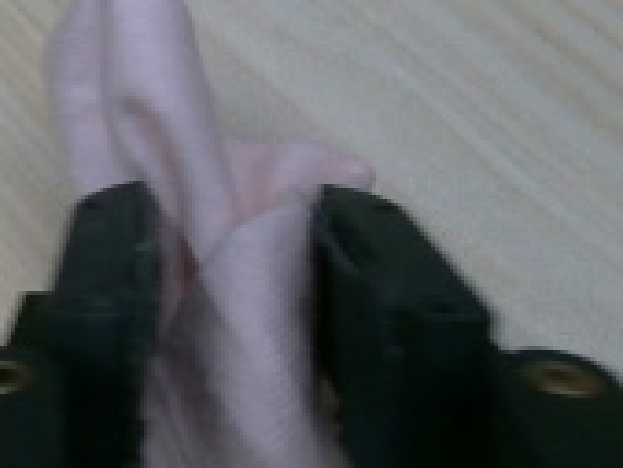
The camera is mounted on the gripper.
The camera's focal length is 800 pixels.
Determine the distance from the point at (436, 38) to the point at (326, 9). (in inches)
roughly 0.9 in
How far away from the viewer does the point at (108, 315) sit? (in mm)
roughly 74 mm
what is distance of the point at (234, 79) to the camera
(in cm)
roughly 16.6 cm
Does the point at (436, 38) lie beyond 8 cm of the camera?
yep
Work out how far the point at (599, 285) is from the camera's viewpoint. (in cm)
roughly 16.0 cm
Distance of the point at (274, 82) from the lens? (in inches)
roughly 6.6 in
